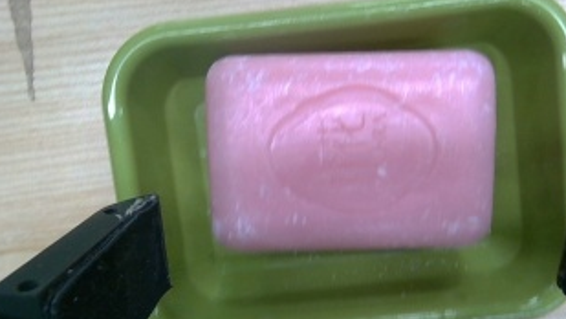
If the pink soap bar at <350, 134> had to go to where the green dish at <248, 299> is, what would the move be in the camera's left/right, up/down and forward/back directions?
(A) right: 1 inch; down: 2 inches; forward: 1 inch
(B) left: 1 inch; down: 2 inches; forward: 1 inch
(C) left: 1 inch; up: 2 inches; forward: 1 inch
(D) right: 1 inch; up: 2 inches; forward: 1 inch
B
If the gripper fingers can only open to 1.4 inches, is the pink soap bar too wide to fit between them?
(A) No
(B) Yes
B
